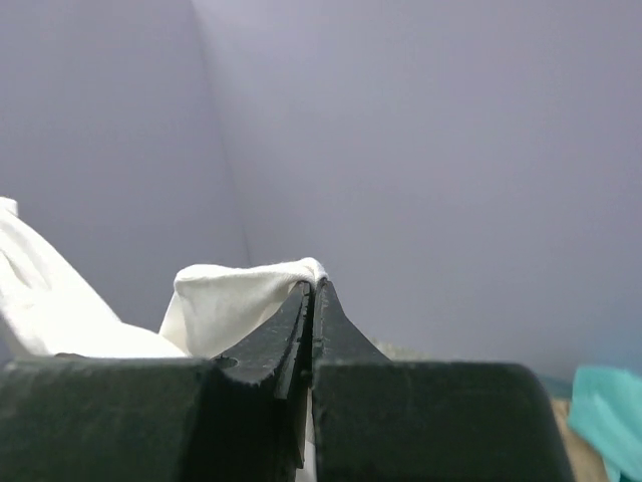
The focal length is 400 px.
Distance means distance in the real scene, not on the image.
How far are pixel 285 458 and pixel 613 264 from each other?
73.3 centimetres

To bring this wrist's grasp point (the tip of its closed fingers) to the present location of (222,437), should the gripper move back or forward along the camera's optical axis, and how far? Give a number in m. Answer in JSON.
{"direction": "back", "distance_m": 0.110}

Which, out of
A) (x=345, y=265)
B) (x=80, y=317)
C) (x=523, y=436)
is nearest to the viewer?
(x=523, y=436)

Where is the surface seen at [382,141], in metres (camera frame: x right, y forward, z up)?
(0.105, 0.775, 0.192)

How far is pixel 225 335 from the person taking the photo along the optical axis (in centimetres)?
18.4

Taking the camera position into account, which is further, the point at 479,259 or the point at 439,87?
the point at 479,259

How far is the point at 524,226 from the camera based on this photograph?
690 mm

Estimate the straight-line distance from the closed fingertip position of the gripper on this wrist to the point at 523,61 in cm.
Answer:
59.8

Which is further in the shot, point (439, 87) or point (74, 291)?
point (439, 87)

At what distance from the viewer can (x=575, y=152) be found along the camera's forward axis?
1.957 ft

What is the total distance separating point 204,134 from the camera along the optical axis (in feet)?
3.375

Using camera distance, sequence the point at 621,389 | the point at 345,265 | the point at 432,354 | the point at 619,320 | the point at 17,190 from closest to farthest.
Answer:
the point at 621,389
the point at 619,320
the point at 17,190
the point at 432,354
the point at 345,265

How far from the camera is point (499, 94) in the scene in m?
0.622

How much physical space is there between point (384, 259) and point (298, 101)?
397mm

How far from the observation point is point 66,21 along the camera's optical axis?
0.731m

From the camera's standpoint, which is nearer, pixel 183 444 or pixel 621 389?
pixel 183 444

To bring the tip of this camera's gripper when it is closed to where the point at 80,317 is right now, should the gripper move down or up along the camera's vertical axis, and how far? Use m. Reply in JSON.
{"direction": "down", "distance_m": 0.021}

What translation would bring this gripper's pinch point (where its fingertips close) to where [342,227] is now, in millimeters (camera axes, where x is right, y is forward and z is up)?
(37, 786, 46)

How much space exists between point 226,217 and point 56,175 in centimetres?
45.1

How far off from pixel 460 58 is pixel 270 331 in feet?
2.174

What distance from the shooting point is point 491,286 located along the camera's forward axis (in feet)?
2.557

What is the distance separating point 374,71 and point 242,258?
0.717 m

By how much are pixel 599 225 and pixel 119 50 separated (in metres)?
0.965

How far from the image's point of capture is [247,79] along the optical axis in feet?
2.975

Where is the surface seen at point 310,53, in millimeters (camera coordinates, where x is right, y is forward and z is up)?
(-37, 783, 369)

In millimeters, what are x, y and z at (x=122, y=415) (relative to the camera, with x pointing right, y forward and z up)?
(-16, 31, -14)

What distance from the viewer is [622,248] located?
617 millimetres
